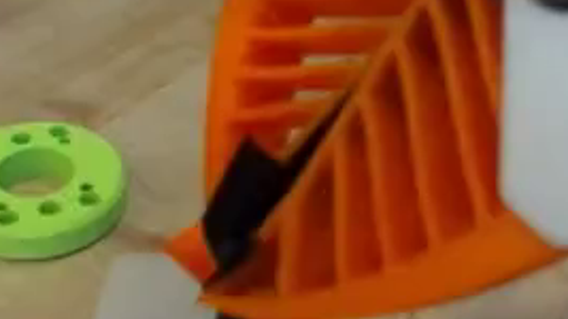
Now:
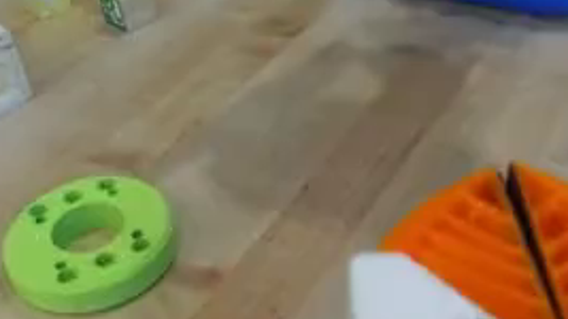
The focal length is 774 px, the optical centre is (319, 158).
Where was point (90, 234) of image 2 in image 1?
[36, 180]
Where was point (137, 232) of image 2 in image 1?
[86, 186]
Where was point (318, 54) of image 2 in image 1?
hidden
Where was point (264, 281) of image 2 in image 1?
hidden
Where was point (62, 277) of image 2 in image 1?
[1, 219]
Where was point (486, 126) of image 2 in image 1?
hidden
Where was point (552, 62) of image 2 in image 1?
hidden
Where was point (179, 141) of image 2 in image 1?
[137, 101]
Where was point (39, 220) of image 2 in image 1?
out of view
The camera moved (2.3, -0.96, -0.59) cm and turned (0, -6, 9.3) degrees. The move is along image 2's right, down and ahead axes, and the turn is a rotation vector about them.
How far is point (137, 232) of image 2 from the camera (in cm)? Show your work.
In image 1: (86, 186)
Lens distortion: small
Corrected for the turn = (86, 186) rotated by (0, 6, -9.3) degrees = (179, 215)
Disparity in x = 179 - 137 = 42 px
Pixels from centre = 179 - 319 = -140 px
Depth = (focal length × move right - pixels from centre × move ahead) / disparity = (774 × 2.3 - (-140) × (-0.59)) / 42 = (1780.2 - 82.6) / 42 = 1697.6 / 42 = 40.4 cm
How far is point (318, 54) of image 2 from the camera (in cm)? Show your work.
In image 1: hidden, so can't triangulate
Depth by eye ≈ 56.6 cm
